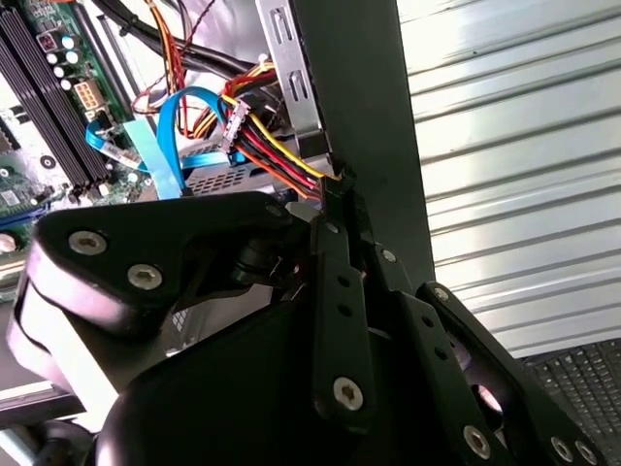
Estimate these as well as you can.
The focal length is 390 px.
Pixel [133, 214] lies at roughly 85mm from the camera.
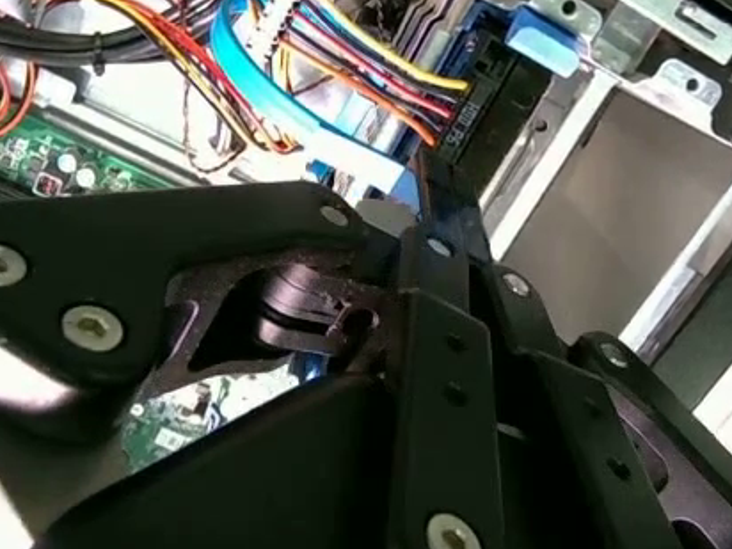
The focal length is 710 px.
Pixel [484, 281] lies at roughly 125mm from the camera.
